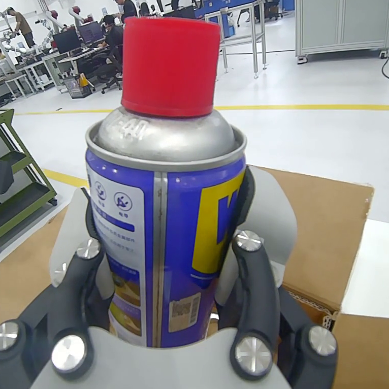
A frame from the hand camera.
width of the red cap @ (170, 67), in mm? Roughly 31 mm.
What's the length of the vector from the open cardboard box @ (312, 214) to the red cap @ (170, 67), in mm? It comes to 234 mm.
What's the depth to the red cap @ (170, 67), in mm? Looks like 73 mm.
